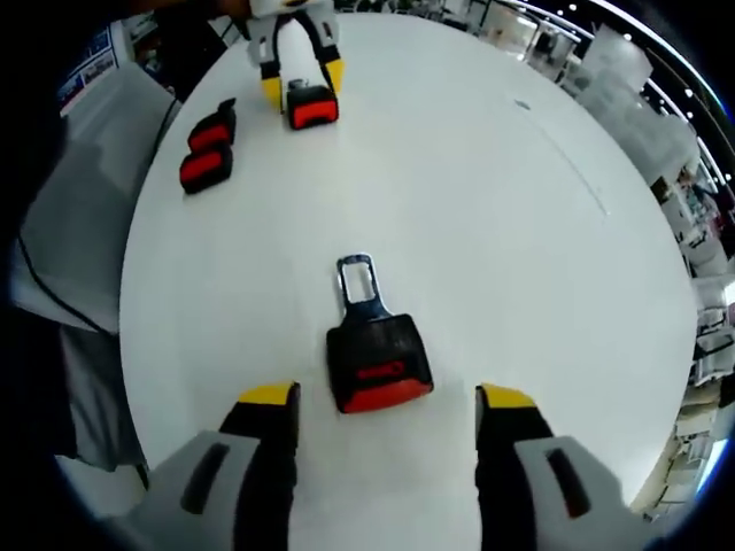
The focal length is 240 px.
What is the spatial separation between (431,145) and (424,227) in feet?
0.350

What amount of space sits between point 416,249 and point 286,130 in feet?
0.617

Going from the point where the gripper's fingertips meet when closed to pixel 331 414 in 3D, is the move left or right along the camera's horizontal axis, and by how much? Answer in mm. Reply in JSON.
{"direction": "left", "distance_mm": 30}

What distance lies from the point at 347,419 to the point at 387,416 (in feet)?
0.077

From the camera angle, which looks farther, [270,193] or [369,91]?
[369,91]

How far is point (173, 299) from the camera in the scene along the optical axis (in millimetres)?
137

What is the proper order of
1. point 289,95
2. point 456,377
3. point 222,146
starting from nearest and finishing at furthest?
point 456,377, point 222,146, point 289,95

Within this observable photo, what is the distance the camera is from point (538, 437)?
0.181 feet

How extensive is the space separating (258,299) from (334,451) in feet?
0.350

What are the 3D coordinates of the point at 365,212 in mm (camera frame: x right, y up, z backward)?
(-7, 50, -174)

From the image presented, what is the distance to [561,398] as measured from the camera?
0.442 ft

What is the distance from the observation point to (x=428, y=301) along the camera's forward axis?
0.506 feet

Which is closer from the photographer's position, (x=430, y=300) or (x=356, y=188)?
(x=430, y=300)

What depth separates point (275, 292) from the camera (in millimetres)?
147

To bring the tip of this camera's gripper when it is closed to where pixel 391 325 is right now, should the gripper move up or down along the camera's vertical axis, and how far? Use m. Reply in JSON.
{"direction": "up", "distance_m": 0.040}

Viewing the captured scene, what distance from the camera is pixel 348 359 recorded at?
0.110 m

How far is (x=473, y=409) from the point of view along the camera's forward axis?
13.1 cm

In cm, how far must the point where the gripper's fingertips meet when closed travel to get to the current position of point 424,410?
3.0

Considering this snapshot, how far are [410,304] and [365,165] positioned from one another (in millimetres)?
125

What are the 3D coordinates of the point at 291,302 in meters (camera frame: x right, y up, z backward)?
(-0.053, -0.013, -0.146)

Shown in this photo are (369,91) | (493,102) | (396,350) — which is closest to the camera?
(396,350)

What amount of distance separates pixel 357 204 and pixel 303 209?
0.134 ft

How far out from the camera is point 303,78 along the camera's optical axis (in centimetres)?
26.6

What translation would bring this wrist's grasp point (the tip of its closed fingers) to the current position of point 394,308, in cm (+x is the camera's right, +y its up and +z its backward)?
(0.8, 4.5, -2.5)

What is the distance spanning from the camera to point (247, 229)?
162mm

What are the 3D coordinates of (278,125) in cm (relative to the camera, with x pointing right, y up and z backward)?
(-10.6, 17.0, -21.1)

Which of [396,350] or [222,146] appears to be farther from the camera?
[222,146]
